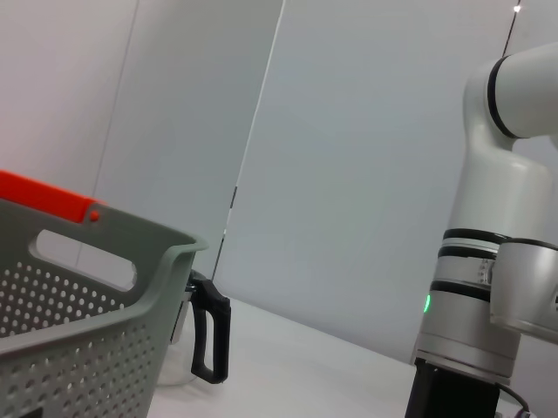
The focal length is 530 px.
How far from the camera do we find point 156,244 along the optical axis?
42.4 centimetres

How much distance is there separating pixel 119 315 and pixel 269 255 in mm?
707

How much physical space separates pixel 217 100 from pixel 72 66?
0.32m

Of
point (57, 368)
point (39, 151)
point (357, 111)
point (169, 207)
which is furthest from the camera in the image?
point (357, 111)

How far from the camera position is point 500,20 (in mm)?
886

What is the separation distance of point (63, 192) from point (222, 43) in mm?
462

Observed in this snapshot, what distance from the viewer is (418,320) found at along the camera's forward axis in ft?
3.01

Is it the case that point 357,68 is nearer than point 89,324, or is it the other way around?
point 89,324

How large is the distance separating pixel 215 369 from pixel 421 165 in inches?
20.96

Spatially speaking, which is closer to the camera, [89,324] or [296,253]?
[89,324]

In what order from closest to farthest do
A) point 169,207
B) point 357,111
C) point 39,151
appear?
point 39,151 → point 169,207 → point 357,111

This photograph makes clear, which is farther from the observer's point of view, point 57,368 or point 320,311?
point 320,311

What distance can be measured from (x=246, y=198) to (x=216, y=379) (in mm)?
490

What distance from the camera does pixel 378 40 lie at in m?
0.94

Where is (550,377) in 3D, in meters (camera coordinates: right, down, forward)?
(0.441, 0.263, 0.852)

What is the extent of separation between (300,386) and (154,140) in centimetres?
38.1

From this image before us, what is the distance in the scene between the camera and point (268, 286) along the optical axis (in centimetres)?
100.4

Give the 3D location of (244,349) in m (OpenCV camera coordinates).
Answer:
(-0.041, 0.195, 0.755)

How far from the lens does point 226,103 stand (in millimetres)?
895

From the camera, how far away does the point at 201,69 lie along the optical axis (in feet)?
2.63

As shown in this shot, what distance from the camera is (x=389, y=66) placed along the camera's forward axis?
93.9 centimetres

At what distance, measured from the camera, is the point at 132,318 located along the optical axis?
0.31 meters

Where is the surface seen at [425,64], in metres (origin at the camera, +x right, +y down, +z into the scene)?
(0.262, -0.256, 0.920)
